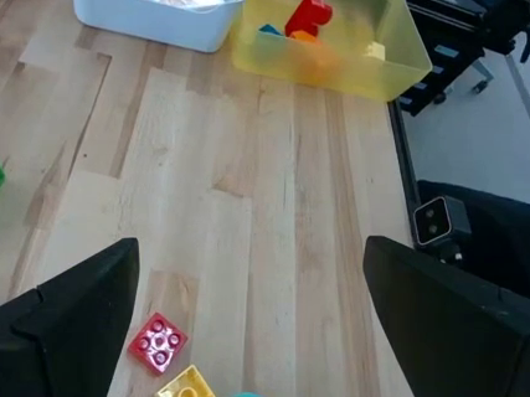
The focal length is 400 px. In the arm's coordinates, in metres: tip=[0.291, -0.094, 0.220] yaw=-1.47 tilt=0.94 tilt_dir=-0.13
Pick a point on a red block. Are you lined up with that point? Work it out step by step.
Red block: at (157, 345)
Where the gripper would land, going straight down: (145, 363)
Gap right in the picture ~ 0.007 m
Gap up in the picture ~ 0.012 m
Picture right, in the arm's axes = (cos(yaw), sin(yaw)) = (cos(-1.47), sin(-1.47)) = (0.101, -0.995)
Picture up, in the arm's axes = (-sin(yaw), cos(yaw)) = (0.995, 0.101)
Move = gap right * picture right + gap up * picture up = 0.007 * (0.101, -0.995) + 0.012 * (0.995, 0.101) = (0.013, -0.006) m
New position = tip + move = (0.291, -0.094) + (0.013, -0.006) = (0.304, -0.100) m
Distance to move = sqrt(0.013**2 + (-0.006)**2) = 0.014 m
Lined up (within 0.02 m)? 0.014 < 0.02, so yes
